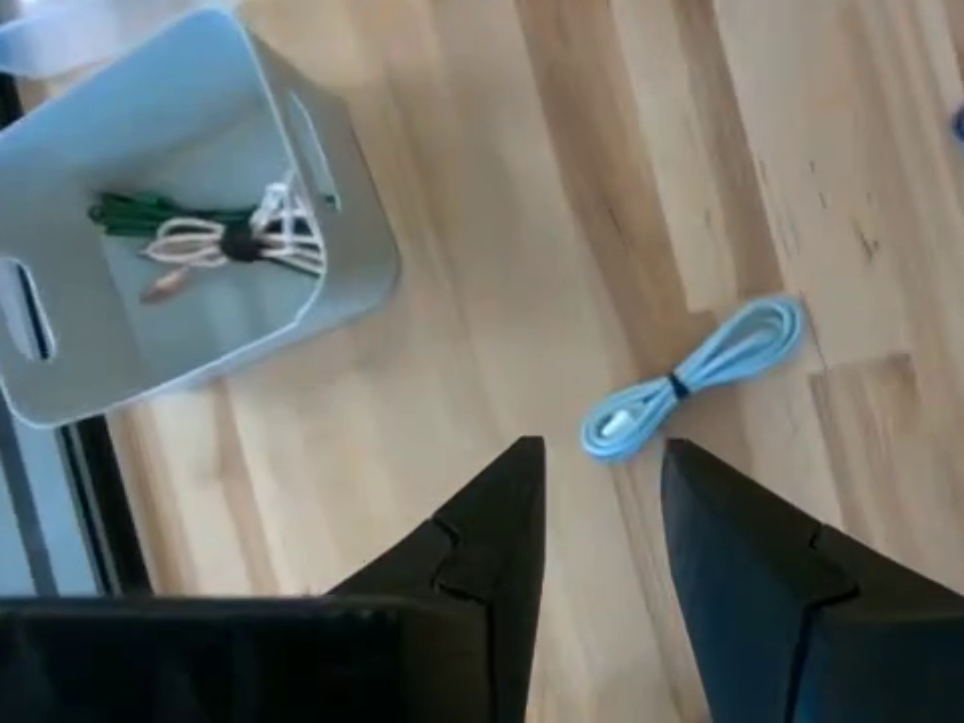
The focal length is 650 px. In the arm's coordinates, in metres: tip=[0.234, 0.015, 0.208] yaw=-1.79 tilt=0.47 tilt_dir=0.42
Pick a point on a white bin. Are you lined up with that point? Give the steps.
White bin: at (195, 119)
Going straight down, the gripper lands at: (698, 416)
Gap right in the image ≈ -0.252 m
Gap up in the image ≈ 0.155 m
Image right, in the arm's axes = (cos(yaw), sin(yaw)) = (cos(-1.79), sin(-1.79)) = (-0.217, -0.976)
Image up, in the arm's axes = (-sin(yaw), cos(yaw)) = (0.976, -0.217)
Move = gap right × image right + gap up × image up = -0.252 × (-0.217, -0.976) + 0.155 × (0.976, -0.217) = (0.206, 0.212) m
New position = tip + move = (0.234, 0.015) + (0.206, 0.212) = (0.440, 0.227) m
Length of the move = √(0.206² + 0.212²) = 0.296 m
Lined up (within 0.02 m)? 0.296 ≥ 0.02, so no
